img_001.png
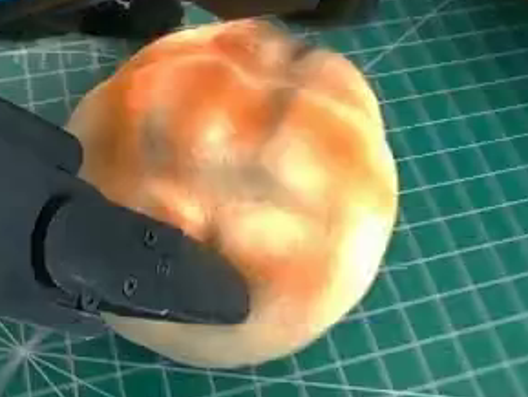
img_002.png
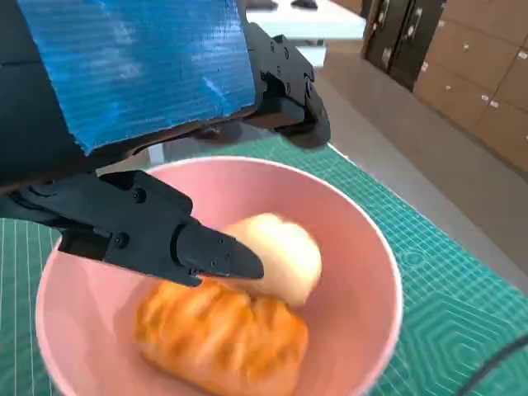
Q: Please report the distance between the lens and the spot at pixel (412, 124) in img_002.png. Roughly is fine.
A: ~203cm
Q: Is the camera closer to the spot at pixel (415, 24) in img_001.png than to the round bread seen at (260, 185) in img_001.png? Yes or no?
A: no
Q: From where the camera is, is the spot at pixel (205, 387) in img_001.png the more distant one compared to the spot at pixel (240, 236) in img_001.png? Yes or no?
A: yes
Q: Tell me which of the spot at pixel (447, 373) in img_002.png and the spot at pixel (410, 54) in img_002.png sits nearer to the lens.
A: the spot at pixel (447, 373) in img_002.png
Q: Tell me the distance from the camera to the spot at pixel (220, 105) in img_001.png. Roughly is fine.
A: ~13cm
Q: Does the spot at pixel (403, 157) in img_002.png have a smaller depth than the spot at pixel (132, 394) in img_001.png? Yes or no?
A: no
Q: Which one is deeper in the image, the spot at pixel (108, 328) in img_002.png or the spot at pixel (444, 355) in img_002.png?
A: the spot at pixel (444, 355) in img_002.png
